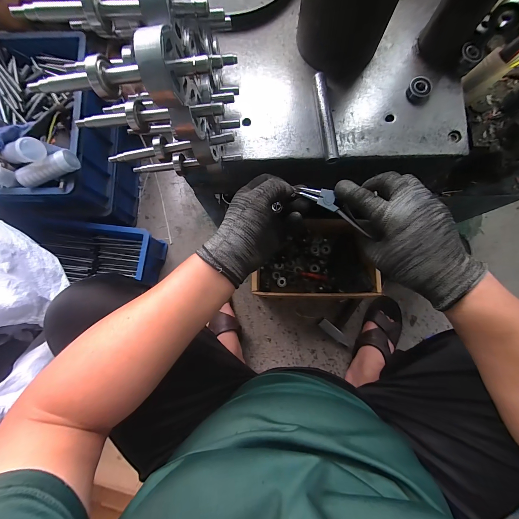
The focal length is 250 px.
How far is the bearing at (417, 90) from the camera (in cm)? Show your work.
Endpoints: (418, 76), (418, 105)
Real size ≈ 4.5 cm
Apparent size = 105 − 76 = 29 px
Depth = focal length × real size ÷ apparent size = 250 × 4.5 ÷ 29 = 38.8 cm
